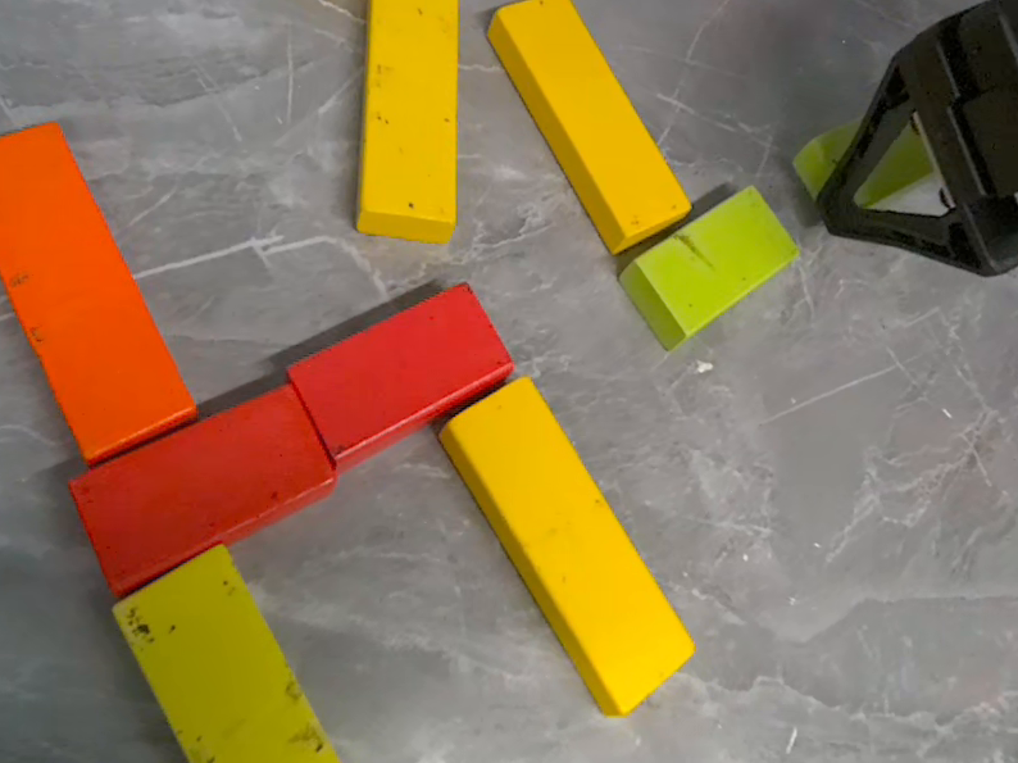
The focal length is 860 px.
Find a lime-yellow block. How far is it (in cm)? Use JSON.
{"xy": [227, 693], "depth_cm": 20.8}
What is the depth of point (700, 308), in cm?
28.7
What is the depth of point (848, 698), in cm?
27.2
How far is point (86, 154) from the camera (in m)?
0.255
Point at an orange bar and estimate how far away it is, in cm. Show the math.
Position in the image: (40, 222)
Edges: (0, 137), (144, 440)
Size in pixels = sqrt((144 - 0)^2 + (440 - 137)^2) = 335 px
Real size ≈ 9.0 cm
Depth = focal length * real size / size in pixels = 860 * 9.0 / 335 = 23.1 cm
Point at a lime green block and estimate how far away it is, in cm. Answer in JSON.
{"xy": [723, 254], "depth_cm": 29.7}
